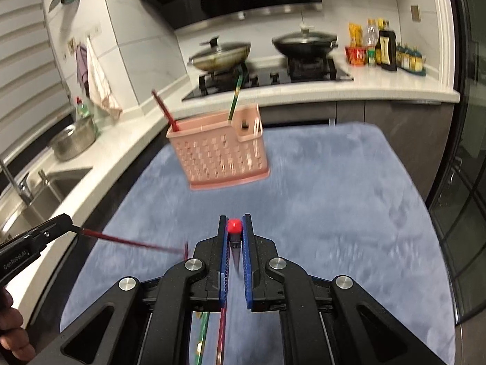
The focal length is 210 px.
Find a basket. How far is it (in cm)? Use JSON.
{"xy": [218, 153], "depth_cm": 42.6}
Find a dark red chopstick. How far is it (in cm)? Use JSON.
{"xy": [156, 97], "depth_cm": 42.2}
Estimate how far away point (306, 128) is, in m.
0.59
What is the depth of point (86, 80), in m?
0.76
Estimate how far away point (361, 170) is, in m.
0.41
